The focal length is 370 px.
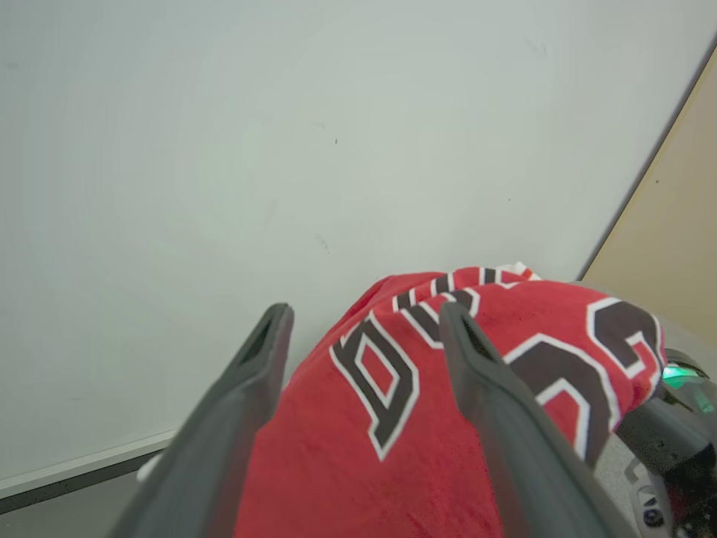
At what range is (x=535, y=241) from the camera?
1135 millimetres

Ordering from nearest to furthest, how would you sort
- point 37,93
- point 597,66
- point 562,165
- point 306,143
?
point 37,93 → point 306,143 → point 597,66 → point 562,165

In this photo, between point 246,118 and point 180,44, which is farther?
point 246,118

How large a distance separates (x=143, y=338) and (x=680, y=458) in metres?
0.573

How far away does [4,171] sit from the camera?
0.341 meters

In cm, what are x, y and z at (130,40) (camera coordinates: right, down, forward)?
(-22.6, -22.6, 35.8)

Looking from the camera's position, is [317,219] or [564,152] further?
[564,152]

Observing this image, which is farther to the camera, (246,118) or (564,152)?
(564,152)

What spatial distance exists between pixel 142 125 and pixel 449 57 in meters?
0.478

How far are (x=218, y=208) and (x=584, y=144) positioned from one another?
3.252 feet

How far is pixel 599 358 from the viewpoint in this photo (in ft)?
0.388

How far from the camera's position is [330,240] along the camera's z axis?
0.639 metres

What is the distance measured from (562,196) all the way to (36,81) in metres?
1.175

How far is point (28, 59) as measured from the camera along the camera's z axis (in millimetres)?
318

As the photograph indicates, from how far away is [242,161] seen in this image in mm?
482

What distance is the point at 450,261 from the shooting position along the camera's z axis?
2.961 ft

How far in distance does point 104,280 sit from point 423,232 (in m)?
0.576

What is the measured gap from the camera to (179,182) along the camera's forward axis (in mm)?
447

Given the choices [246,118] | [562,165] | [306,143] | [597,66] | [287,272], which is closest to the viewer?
[246,118]

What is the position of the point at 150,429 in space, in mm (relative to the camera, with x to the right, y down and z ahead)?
(-350, 269, 592)

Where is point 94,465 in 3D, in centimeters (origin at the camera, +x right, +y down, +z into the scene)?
(-42.1, 31.3, 54.9)

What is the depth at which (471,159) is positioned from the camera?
762mm

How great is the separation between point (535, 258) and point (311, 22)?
3.344 ft
